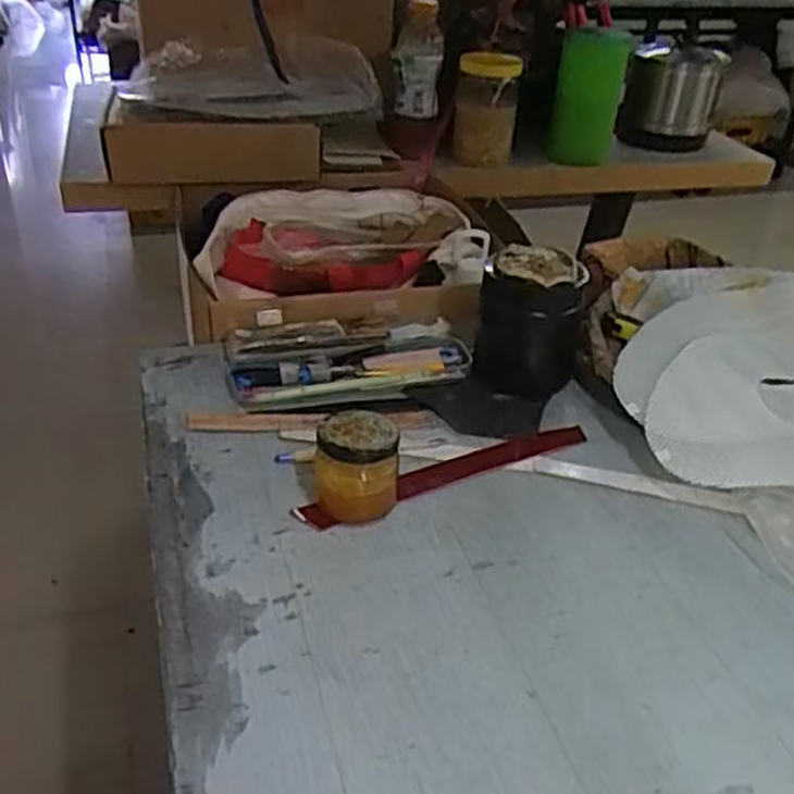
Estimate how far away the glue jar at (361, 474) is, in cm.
61.3
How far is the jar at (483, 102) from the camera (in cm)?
118.7
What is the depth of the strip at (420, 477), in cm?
66.5
